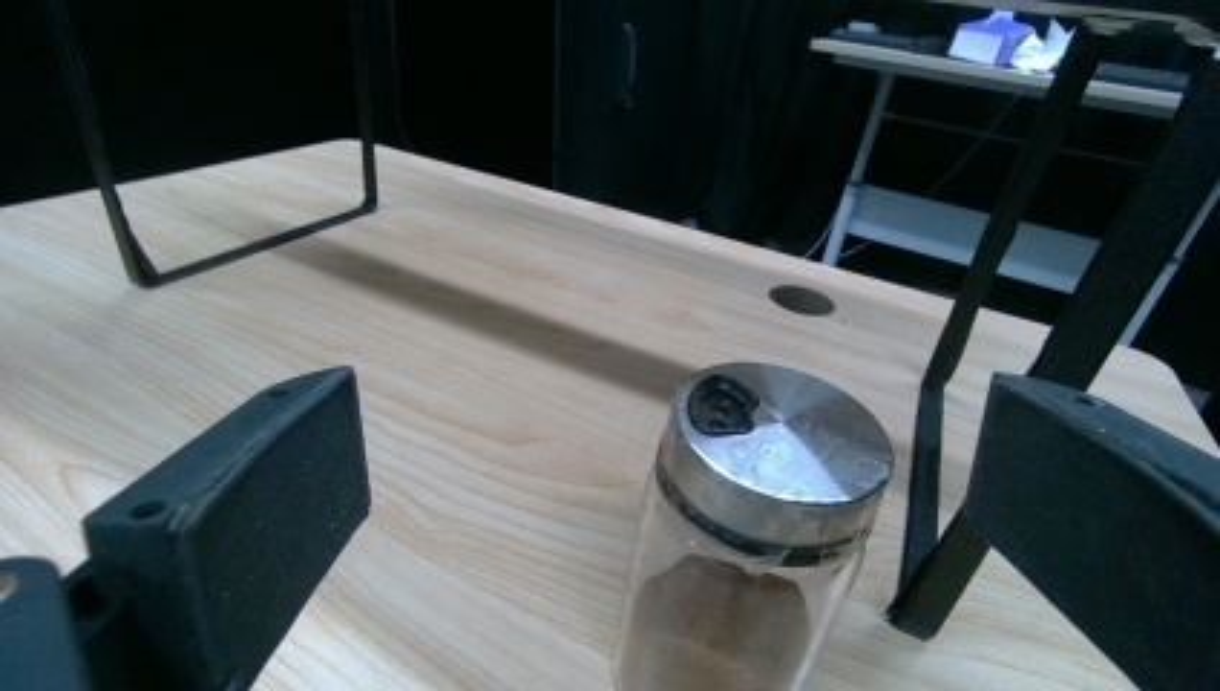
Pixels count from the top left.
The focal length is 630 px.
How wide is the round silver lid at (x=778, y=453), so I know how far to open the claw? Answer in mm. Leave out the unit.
50

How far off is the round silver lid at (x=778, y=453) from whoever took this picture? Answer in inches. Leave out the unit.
5.6

